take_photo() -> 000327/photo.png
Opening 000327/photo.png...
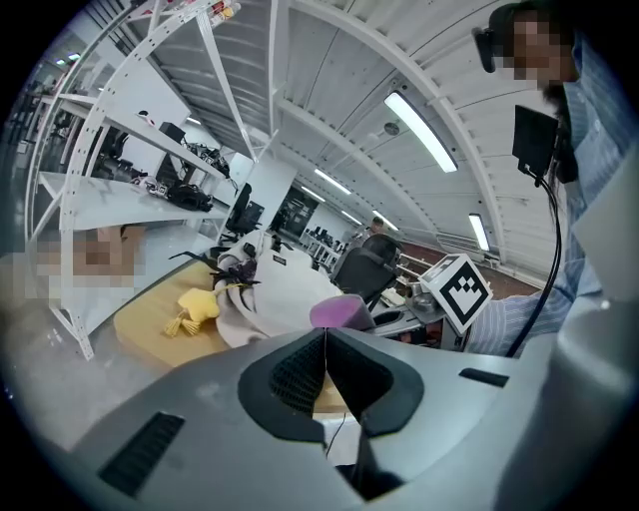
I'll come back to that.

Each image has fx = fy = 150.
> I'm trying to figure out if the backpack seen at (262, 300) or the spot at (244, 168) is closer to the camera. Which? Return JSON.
{"answer": "backpack seen at (262, 300)"}
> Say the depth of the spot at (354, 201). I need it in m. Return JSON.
{"answer_m": 4.82}
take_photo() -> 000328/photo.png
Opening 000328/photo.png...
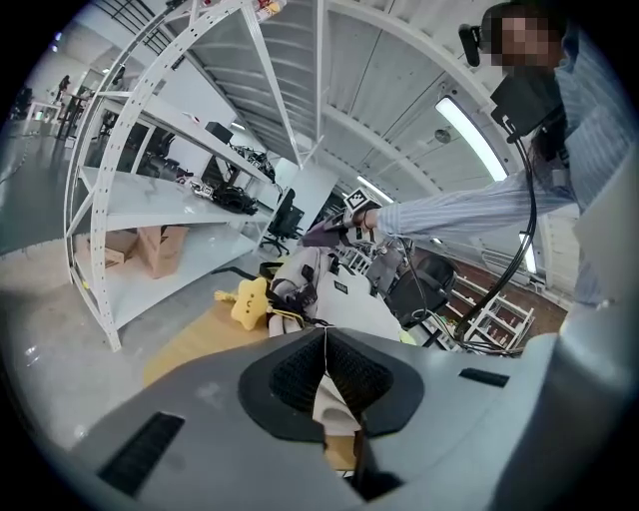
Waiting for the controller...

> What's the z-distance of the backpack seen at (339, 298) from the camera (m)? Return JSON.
{"answer_m": 0.35}
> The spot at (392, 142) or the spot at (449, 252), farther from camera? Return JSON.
{"answer": "spot at (449, 252)"}
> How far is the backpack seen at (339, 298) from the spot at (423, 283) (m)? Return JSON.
{"answer_m": 0.61}
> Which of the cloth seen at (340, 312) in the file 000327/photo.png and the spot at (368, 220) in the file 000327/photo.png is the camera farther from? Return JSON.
{"answer": "spot at (368, 220) in the file 000327/photo.png"}
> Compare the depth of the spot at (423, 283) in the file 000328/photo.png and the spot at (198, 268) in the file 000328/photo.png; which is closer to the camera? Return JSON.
{"answer": "spot at (423, 283) in the file 000328/photo.png"}
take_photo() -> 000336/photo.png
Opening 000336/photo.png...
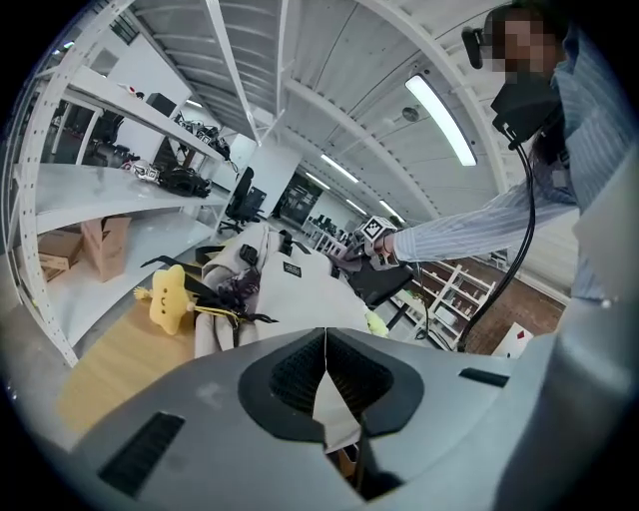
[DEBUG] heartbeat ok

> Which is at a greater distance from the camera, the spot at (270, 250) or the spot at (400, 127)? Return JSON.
{"answer": "spot at (400, 127)"}
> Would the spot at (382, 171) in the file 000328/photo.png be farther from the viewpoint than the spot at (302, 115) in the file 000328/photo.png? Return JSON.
{"answer": true}
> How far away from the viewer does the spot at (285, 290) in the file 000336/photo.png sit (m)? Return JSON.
{"answer_m": 0.26}
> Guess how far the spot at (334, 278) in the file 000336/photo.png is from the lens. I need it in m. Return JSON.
{"answer_m": 0.42}
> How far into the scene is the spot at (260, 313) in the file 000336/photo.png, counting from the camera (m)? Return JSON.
{"answer_m": 0.20}
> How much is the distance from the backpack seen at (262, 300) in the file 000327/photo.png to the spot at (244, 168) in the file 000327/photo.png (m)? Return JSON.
{"answer_m": 6.03}
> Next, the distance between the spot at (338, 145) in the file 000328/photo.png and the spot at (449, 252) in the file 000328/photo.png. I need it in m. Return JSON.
{"answer_m": 4.58}
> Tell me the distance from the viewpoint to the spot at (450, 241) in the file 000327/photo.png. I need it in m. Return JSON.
{"answer_m": 3.50}
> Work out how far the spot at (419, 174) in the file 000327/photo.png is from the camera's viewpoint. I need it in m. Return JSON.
{"answer_m": 2.37}
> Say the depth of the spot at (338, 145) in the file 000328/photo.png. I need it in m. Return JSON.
{"answer_m": 3.44}
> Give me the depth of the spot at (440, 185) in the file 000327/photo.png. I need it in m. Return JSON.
{"answer_m": 2.24}
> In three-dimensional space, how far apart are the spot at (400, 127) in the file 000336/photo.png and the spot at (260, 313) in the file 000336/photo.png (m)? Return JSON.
{"answer_m": 2.95}
